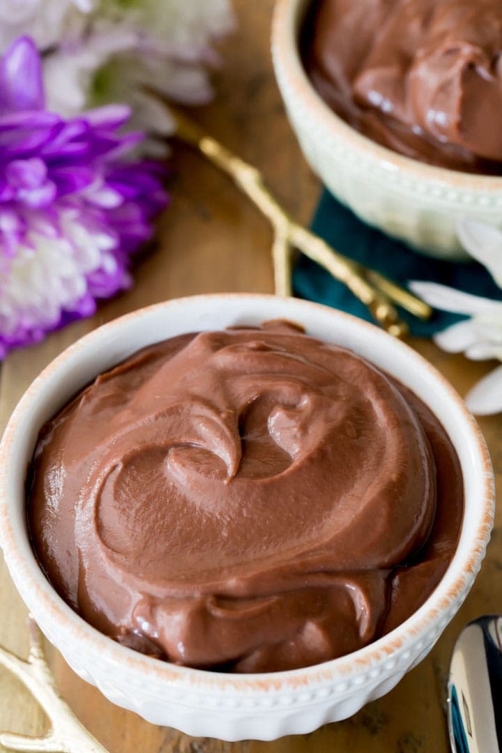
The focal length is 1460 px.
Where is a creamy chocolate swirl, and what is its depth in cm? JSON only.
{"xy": [245, 499], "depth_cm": 30.9}
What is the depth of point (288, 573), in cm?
30.1
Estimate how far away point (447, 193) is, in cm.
38.3
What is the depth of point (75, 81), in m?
0.412
